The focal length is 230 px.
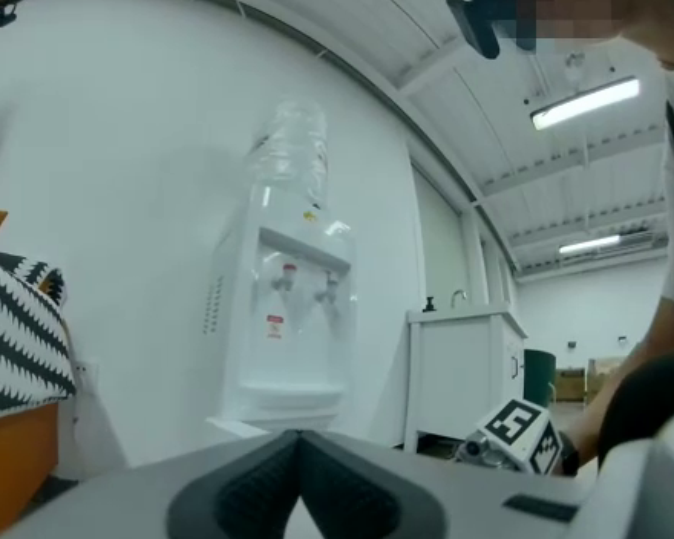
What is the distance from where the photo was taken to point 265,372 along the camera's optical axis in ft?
1.228

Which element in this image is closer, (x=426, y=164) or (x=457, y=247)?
(x=426, y=164)

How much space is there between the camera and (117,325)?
418 mm

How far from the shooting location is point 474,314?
97.4cm

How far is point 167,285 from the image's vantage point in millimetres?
534

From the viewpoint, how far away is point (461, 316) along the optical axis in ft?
3.310

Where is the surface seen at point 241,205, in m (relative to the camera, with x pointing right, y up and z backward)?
(-0.197, 0.140, -0.466)

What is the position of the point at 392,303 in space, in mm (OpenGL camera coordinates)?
(285, -169, -1162)

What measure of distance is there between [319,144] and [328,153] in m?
0.522

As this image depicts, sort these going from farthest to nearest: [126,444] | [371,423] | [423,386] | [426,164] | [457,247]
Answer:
1. [457,247]
2. [426,164]
3. [423,386]
4. [371,423]
5. [126,444]

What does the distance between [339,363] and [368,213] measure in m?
0.909

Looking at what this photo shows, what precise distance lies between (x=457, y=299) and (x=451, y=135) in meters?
1.827

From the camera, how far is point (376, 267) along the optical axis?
1.142 m

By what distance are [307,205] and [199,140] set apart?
0.578 m

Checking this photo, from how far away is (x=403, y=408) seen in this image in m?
1.034

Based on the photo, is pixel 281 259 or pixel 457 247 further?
pixel 457 247

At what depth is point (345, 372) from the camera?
47.4 cm
